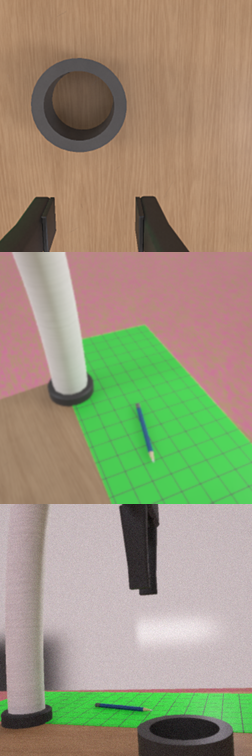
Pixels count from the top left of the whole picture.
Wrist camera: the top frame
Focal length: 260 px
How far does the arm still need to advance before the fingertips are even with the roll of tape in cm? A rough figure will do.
17 cm
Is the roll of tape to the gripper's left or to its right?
Left
